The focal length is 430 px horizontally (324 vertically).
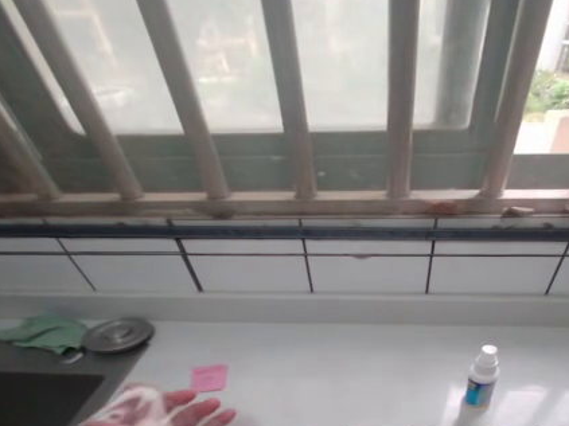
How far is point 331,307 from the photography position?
1.778 ft

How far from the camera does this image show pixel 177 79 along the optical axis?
1.542 feet

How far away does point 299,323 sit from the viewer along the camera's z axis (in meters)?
0.55

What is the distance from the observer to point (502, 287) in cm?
49.1

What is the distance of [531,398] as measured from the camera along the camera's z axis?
0.37 metres

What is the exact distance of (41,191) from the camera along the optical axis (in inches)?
22.23

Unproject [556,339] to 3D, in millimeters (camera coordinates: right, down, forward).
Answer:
(325, 196, 439)

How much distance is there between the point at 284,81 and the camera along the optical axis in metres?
0.44

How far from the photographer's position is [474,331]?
1.564ft

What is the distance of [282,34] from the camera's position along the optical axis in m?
0.42
